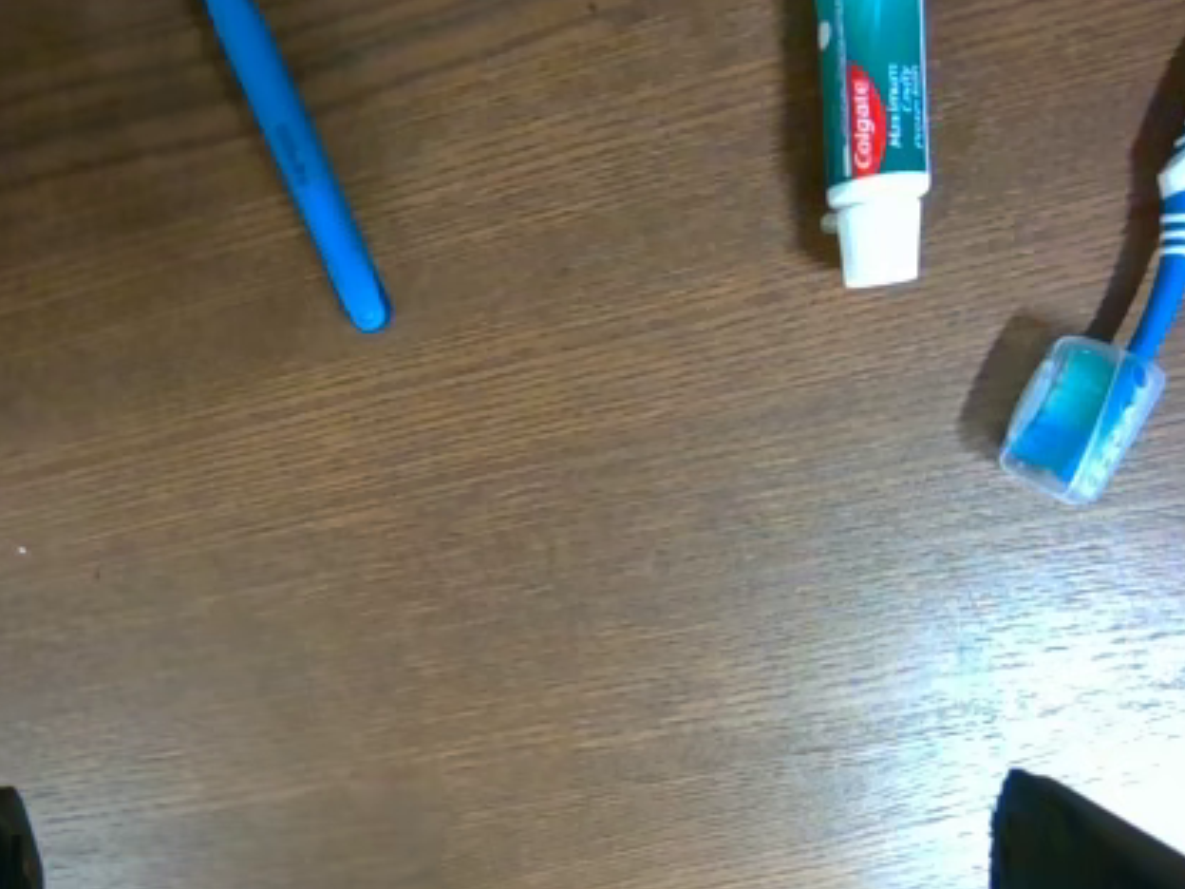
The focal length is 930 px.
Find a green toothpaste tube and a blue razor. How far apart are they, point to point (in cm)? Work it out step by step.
Green toothpaste tube: at (881, 138), depth: about 20.3 cm
Blue razor: at (274, 104), depth: about 22.2 cm
Difference across the image: about 13.9 cm
Depth difference = 22.2 - 20.3 = 1.9 cm
Straight-line distance = sqrt(difference across the image^2 + depth difference^2) = sqrt(13.9^2 + 1.9^2) = 14.0 cm
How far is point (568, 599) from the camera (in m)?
0.252
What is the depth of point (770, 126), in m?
0.226
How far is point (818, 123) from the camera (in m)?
0.225
